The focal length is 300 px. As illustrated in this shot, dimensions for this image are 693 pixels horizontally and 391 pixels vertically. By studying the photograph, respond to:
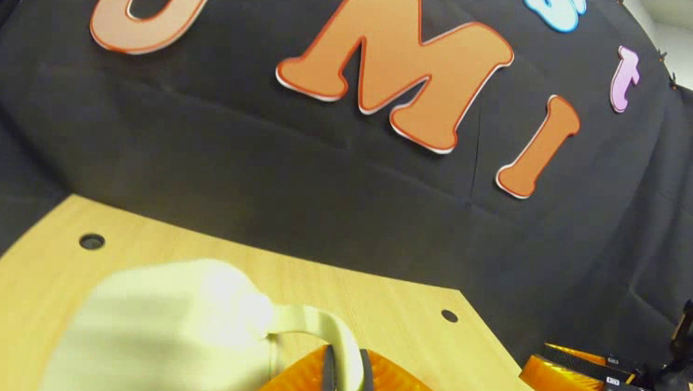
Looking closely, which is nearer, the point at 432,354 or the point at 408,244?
the point at 432,354

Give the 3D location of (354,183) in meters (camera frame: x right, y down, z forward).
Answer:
(0.016, -0.028, 0.585)

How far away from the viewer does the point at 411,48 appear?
446 millimetres

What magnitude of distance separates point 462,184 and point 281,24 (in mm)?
505

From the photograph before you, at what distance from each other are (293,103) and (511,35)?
1.504ft

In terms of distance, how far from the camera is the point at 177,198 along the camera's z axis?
1.813 ft

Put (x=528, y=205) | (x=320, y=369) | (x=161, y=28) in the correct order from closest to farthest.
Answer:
(x=320, y=369)
(x=161, y=28)
(x=528, y=205)

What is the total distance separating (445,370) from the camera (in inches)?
18.53

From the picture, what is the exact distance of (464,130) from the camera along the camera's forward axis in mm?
547

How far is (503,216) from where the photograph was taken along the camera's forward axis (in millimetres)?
669

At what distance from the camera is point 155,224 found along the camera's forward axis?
58.1 cm

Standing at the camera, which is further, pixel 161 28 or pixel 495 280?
pixel 495 280

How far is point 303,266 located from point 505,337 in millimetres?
832

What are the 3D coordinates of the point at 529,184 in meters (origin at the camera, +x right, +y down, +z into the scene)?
(0.448, -0.041, 0.627)

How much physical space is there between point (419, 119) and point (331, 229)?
0.32 m

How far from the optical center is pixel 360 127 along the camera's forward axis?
523 millimetres

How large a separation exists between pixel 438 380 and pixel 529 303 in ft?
1.93

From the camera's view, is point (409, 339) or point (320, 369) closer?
point (320, 369)

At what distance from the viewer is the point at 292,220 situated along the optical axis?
0.62 metres

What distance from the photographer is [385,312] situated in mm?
609

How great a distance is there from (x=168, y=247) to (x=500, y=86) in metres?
0.79

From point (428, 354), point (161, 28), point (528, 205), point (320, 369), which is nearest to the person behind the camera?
point (320, 369)

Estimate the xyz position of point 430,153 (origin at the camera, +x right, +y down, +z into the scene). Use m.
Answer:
(0.167, -0.097, 0.567)
